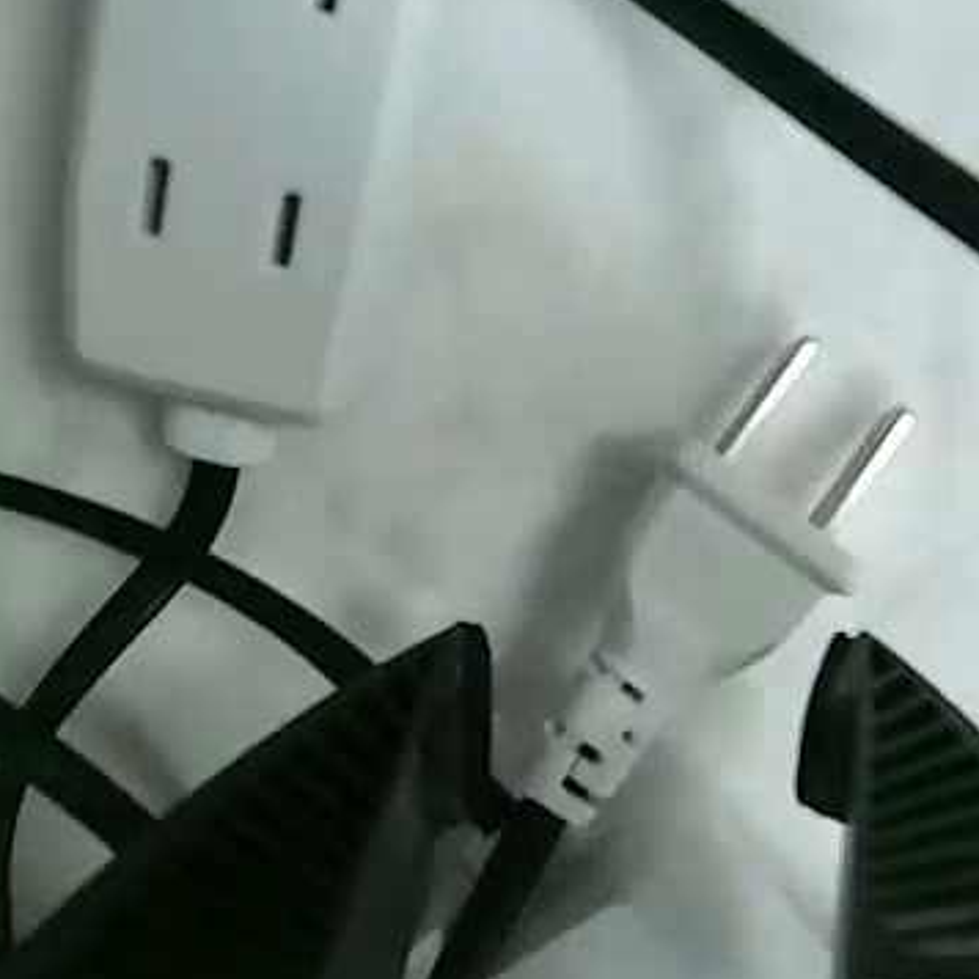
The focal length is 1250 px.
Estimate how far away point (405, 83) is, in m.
0.13
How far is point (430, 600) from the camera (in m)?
0.14
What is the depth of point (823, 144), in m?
0.13
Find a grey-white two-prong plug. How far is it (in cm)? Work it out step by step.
Location: (730, 565)
Endpoints: (627, 553), (797, 625)
Span in pixels = √((797 − 627)² + (625 − 553)²) = 185 px
Real span ≈ 1.9 cm
Distance from the camera = focal length × real span ÷ span in pixels = 1250 × 1.9 ÷ 185 = 12.8 cm
